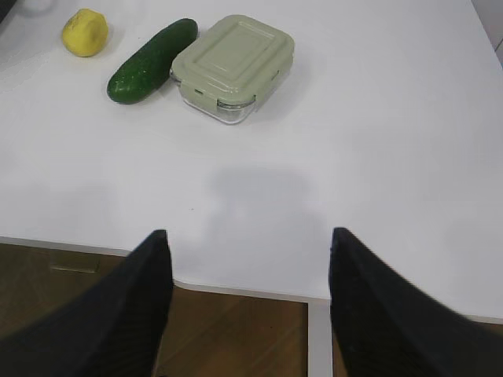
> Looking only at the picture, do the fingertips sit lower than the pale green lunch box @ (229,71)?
Yes.
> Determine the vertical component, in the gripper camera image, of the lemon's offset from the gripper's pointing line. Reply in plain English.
Moving 3.4 centimetres up aligns it.
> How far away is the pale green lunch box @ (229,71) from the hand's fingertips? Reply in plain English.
It measures 32.5 centimetres.
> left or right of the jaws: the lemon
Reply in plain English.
That's left.
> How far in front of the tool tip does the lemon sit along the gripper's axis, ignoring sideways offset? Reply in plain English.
About 40.0 centimetres along the axis.
